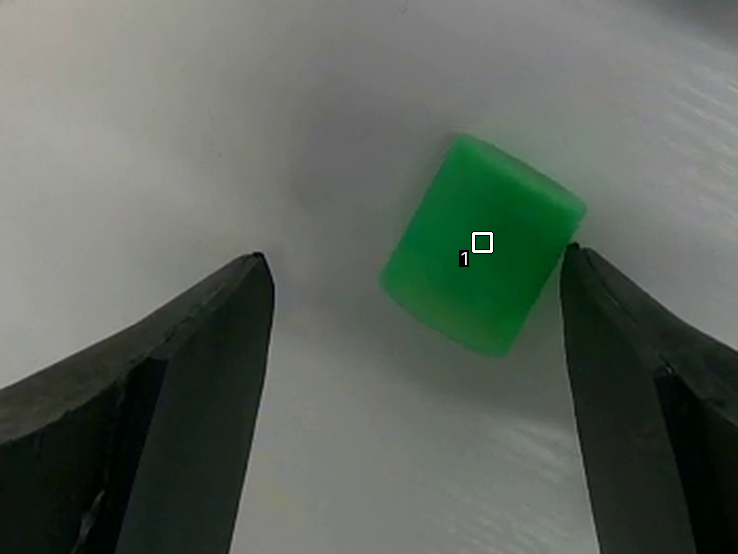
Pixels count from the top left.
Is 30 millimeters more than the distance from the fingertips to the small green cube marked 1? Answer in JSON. {"result": true}
